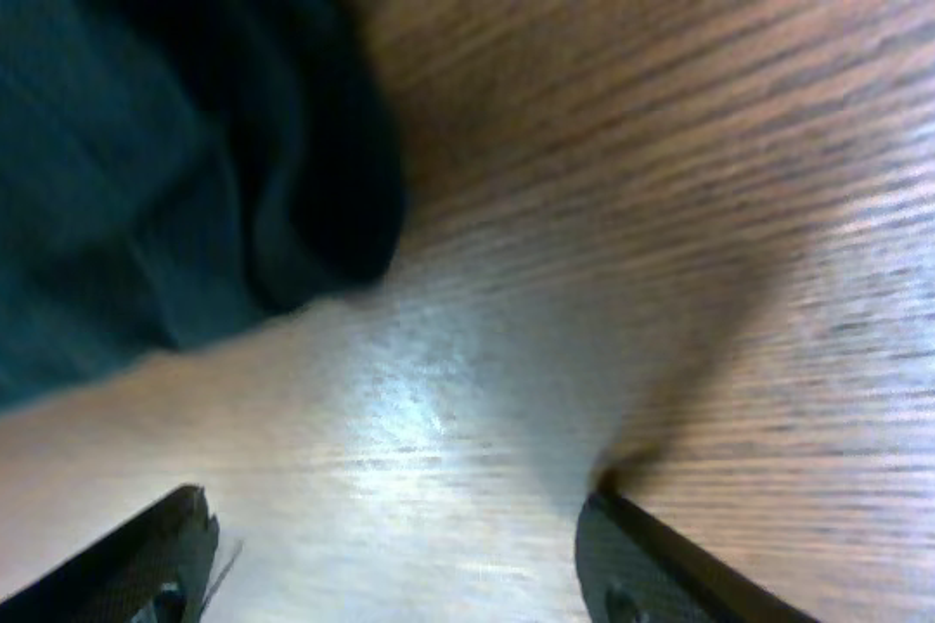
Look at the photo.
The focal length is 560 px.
right shift needed to reach the black cloth at 125,180?

No

